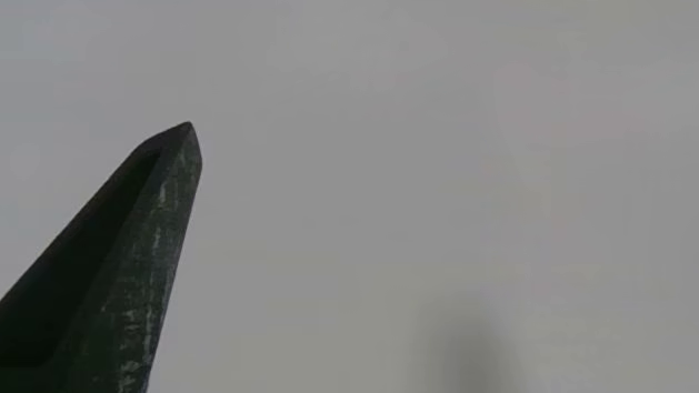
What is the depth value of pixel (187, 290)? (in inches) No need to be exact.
9in.
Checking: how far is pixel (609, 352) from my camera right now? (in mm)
192mm.
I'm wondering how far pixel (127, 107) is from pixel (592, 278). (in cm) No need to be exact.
18cm.
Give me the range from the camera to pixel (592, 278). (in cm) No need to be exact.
21cm.
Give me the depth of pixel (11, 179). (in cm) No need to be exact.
26cm.
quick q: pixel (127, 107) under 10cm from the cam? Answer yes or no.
No.
